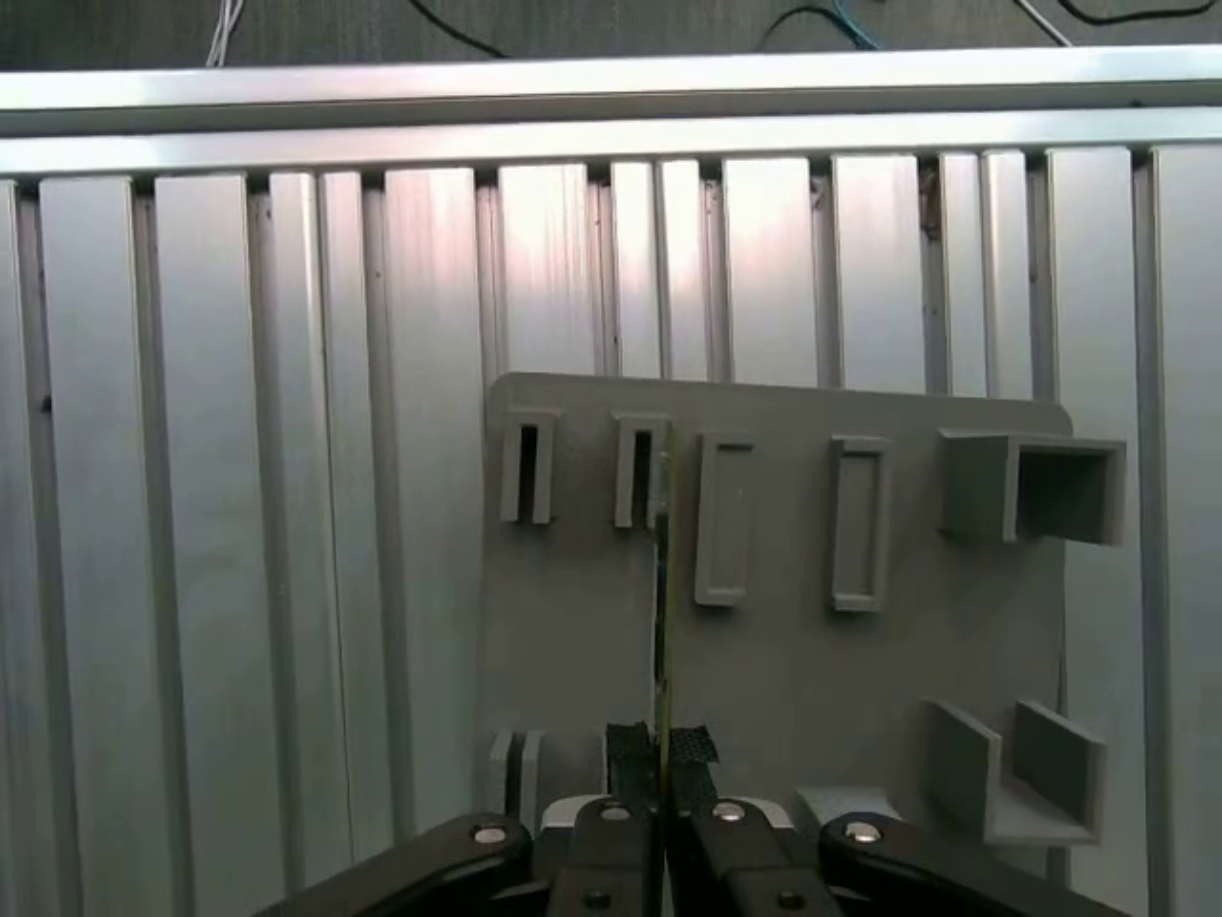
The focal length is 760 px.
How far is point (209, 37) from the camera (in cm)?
107.8
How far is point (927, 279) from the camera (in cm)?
27.5
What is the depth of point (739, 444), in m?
0.250
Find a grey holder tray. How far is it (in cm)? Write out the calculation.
Position in the image: (867, 572)
Endpoints: (484, 595), (1062, 621)
Span in pixels = √((1062 - 484)² + (621 - 595)²) = 579 px
Actual span ≈ 20.5 cm
Depth = focal length · actual span / span in pixels = 760 · 20.5 / 579 = 26.9 cm
